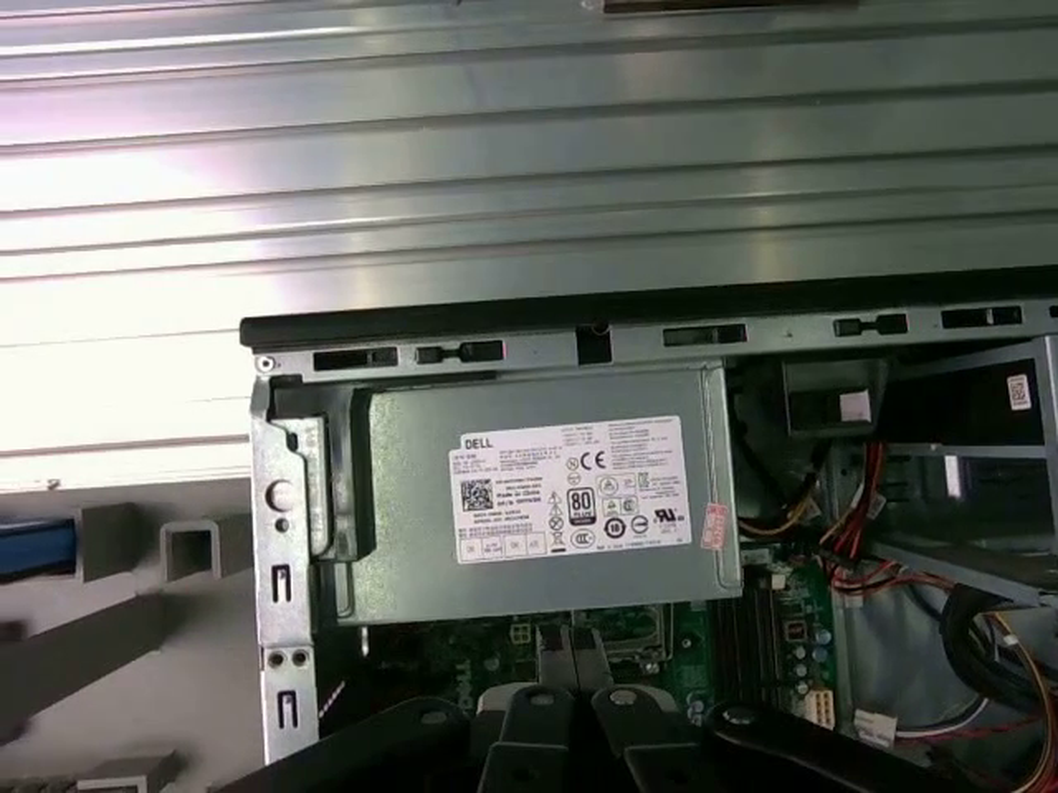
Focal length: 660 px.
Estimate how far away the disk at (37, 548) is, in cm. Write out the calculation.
True span ≈ 2.6 cm
Edge pixels: (34, 522), (41, 576)
Span in the image = √((41 − 34)² + (576 − 522)²) = 54 px
Distance = focal length × true span / span in the image = 660 × 2.6 / 54 = 31.8 cm
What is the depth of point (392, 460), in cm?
21.6
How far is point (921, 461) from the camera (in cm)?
36.2
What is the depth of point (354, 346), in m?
0.208
